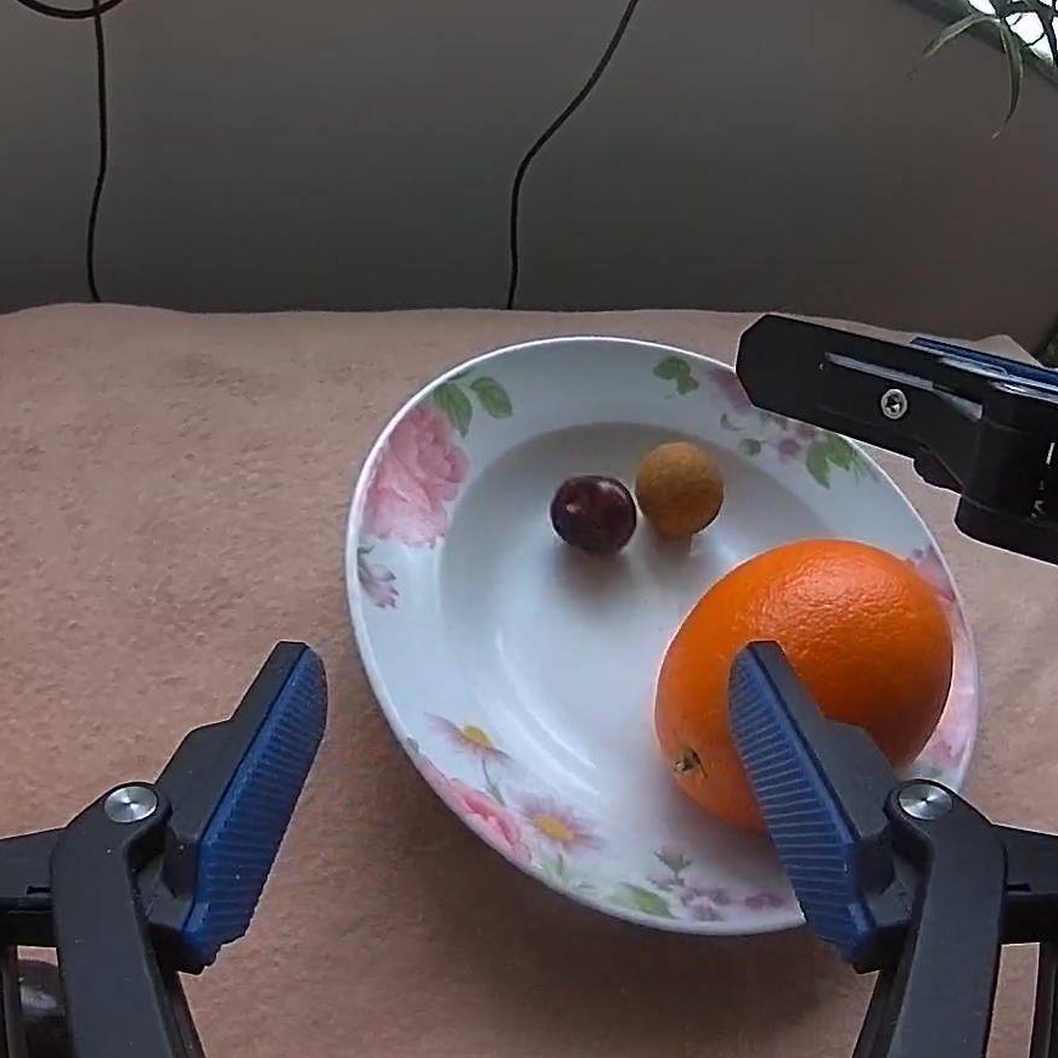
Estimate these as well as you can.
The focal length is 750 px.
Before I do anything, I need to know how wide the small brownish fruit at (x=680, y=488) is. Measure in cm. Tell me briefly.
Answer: Side to side, the width of the small brownish fruit at (x=680, y=488) is about 2.6 cm.
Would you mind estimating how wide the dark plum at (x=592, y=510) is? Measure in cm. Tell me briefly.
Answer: The dark plum at (x=592, y=510) is approximately 2.4 cm in width.
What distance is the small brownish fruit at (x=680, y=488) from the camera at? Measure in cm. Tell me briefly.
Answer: The estimated depth of the small brownish fruit at (x=680, y=488) from the camera is 21.1 cm.
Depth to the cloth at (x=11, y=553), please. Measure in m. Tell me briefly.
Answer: Measured from the camera, the cloth at (x=11, y=553) is 0.165 m away.
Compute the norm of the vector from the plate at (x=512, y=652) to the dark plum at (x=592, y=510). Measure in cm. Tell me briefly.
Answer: The plate at (x=512, y=652) and the dark plum at (x=592, y=510) sit about 4.5 cm from each other.
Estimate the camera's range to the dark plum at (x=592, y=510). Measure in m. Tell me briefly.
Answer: The dark plum at (x=592, y=510) appears at a camera distance of 0.202 m.
